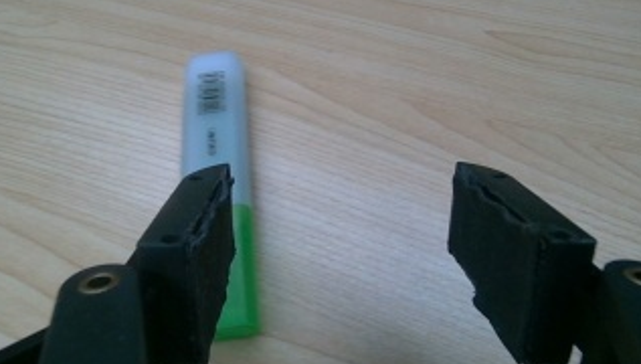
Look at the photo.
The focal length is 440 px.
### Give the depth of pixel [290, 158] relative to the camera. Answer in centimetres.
17.2cm

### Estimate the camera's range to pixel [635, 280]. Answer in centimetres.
6.8cm

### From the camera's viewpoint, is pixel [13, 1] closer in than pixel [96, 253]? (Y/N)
N

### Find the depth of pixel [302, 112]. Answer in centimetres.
18.5cm

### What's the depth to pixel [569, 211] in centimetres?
15.7cm

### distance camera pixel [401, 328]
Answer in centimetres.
13.8cm

